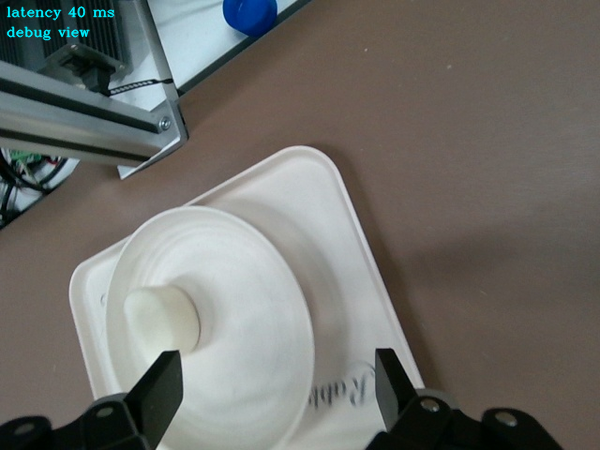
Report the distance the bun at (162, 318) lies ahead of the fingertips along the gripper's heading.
It's 13.0 cm.
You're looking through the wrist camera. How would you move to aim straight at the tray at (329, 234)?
3.1 cm right and 4.3 cm up to line up with the tray at (329, 234).
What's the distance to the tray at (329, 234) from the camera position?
I'd say 25.8 cm.
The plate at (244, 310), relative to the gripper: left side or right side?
For the plate at (244, 310), it's left.
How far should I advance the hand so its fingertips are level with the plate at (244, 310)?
Around 12.5 cm to go.
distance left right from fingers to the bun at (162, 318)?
Probably 10.2 cm left.
